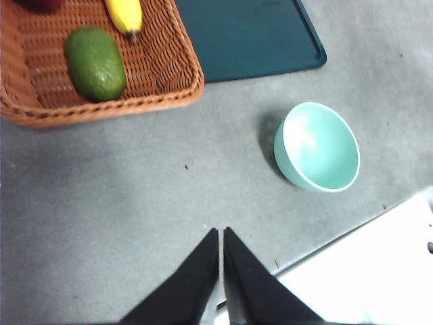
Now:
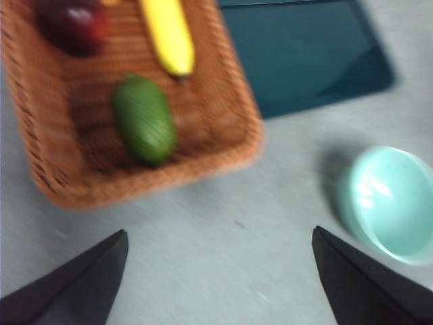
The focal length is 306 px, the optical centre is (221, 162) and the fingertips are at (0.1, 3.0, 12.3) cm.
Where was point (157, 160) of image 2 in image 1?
[108, 98]
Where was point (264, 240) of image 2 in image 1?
[208, 180]
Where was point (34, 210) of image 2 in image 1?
out of view
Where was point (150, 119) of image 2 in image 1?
[102, 59]
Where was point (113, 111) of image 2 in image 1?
[67, 59]
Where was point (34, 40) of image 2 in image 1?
out of view
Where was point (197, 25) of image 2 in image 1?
out of view
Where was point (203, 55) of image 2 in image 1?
[150, 16]
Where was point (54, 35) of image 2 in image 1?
out of view
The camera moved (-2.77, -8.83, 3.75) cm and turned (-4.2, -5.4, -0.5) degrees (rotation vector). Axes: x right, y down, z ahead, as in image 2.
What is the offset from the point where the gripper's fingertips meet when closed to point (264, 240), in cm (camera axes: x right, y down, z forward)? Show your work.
Match in image 1: (208, 180)
Lens distortion: small
With the camera's turn undone = (208, 180) rotated by (4.2, 5.4, 0.5) degrees = (237, 158)
Shift in y = 158 - 240 = -82 px
Pixels from centre = 158 - 162 = -4 px
Depth = (focal length * move down - pixels from centre * move ahead) / shift = (306 * (-8.83) - (-4) * 3.75) / (-82) = (-2701.98 - (-15)) / (-82) = -2686.98 / (-82) = 32.8 cm
Right of the camera ~ 4.5 cm
Down from the camera ~ 8.2 cm
From the fingertips = (right, down, depth) - fingertips = (4.5, 8.2, 32.8) - (0.1, 3.0, 12.3) = (4.4, 5.2, 20.5) cm
Between the fingers? no
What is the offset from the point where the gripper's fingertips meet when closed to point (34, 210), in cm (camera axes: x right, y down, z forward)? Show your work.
Match in image 1: out of view, so can't triangulate
Depth ~ 27.6 cm
Right of the camera ~ -16.7 cm
Down from the camera ~ 4.3 cm
From the fingertips = (right, down, depth) - fingertips = (-16.7, 4.3, 27.6) - (0.1, 3.0, 12.3) = (-16.8, 1.3, 15.3) cm
Between the fingers? no
